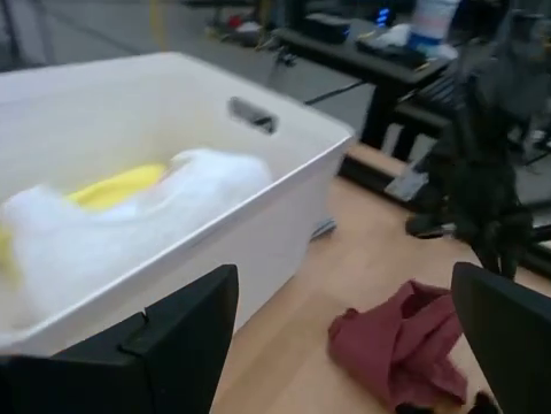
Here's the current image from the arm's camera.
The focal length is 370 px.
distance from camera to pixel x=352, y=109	131.5 in.
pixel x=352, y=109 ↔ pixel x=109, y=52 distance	91.8 in.
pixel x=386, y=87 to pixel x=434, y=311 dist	28.3 in.
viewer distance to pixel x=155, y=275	9.2 in.
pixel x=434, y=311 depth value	16.8 in.
